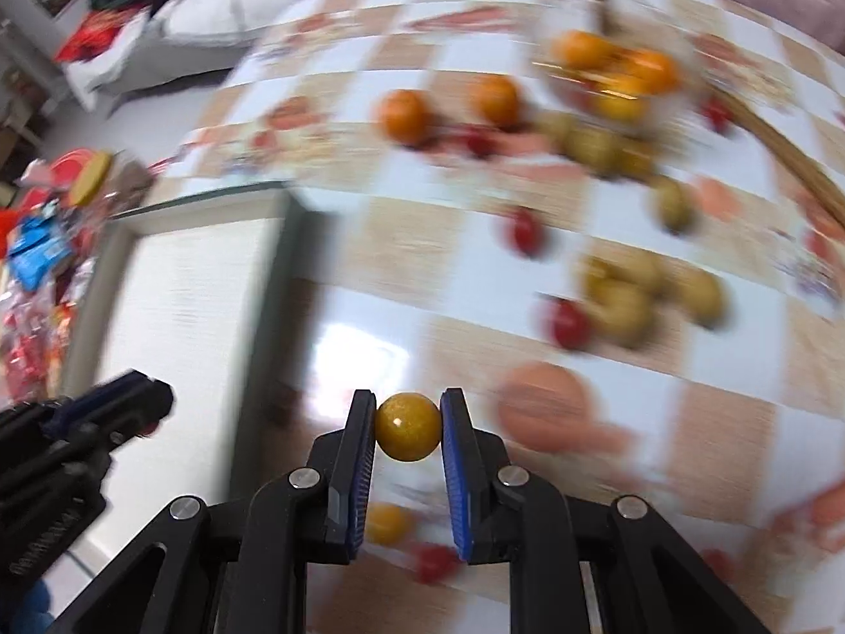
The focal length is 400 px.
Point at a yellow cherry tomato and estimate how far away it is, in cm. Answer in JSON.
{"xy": [407, 425], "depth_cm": 11.0}
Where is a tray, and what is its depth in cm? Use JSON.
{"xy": [190, 289], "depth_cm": 25.5}
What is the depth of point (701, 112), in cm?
19.4
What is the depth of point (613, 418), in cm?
15.9
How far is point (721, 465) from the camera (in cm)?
13.2
